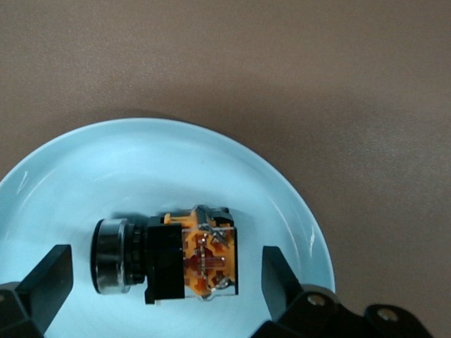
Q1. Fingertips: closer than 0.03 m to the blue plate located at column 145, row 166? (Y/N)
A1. N

